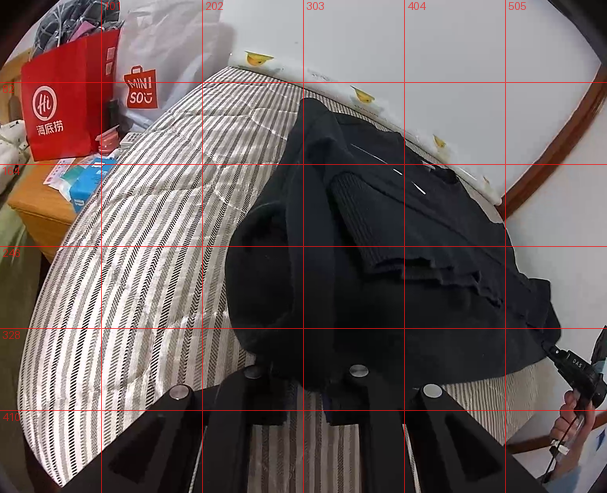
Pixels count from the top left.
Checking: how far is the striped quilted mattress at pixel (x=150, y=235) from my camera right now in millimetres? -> 138
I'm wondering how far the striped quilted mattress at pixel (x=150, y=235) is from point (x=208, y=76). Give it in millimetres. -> 442
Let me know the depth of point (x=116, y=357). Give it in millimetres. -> 89
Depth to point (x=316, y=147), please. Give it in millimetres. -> 143
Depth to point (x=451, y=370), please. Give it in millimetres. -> 161
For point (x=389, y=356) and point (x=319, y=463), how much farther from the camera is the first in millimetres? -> 47
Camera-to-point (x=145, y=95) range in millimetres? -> 333
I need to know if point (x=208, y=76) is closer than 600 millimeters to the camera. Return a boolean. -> True
